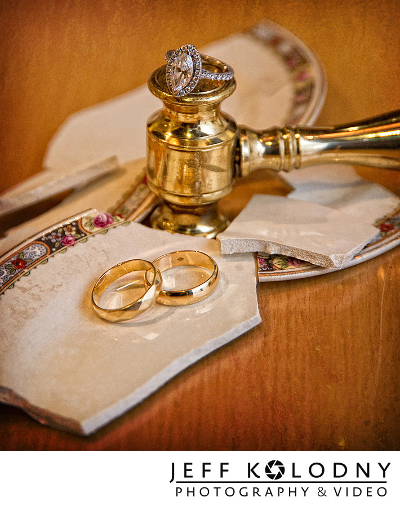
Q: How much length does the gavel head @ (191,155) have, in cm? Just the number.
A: 5.1
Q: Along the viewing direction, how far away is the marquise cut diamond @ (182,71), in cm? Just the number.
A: 21.9
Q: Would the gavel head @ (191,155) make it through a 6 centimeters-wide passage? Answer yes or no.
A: yes
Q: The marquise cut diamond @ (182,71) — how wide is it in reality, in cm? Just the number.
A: 0.7
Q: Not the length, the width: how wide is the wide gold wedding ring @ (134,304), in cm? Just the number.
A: 2.1
